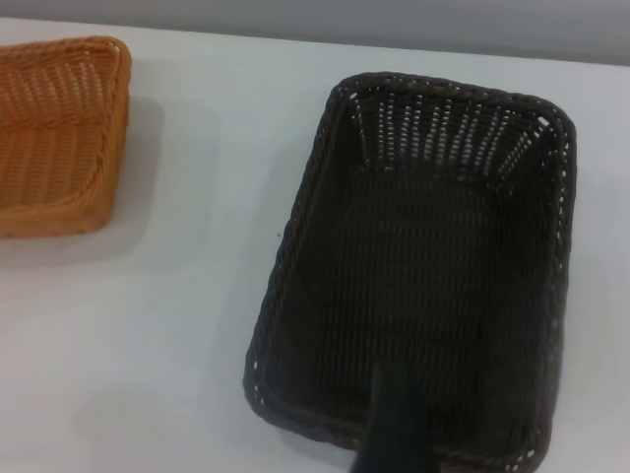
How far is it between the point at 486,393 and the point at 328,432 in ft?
0.472

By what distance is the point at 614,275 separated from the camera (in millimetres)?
519

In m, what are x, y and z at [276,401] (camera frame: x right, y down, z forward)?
(-0.021, 0.101, 0.379)

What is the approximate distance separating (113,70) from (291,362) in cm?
32.6

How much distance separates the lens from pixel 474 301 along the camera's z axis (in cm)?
50.1

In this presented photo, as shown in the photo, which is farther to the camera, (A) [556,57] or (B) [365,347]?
(A) [556,57]

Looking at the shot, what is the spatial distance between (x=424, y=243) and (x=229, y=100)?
27.5 cm

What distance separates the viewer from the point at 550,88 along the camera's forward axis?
63.0 cm

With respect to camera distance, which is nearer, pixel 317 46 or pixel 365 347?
pixel 365 347

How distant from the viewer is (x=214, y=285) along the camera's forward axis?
0.540 meters

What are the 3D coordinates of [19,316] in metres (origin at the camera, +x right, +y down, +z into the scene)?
(-0.259, 0.067, 0.538)

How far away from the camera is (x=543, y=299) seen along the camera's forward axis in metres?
0.412

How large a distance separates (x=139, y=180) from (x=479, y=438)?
39.8 cm

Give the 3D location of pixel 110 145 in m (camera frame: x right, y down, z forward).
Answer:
(-0.172, -0.083, 0.520)

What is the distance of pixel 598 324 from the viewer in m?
0.498

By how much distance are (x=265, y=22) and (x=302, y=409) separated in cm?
54.7

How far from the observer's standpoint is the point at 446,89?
1.647 ft

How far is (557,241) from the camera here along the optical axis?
1.414ft

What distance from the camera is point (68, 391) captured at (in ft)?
1.636

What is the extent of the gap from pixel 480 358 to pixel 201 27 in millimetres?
560

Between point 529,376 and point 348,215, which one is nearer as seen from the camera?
point 529,376
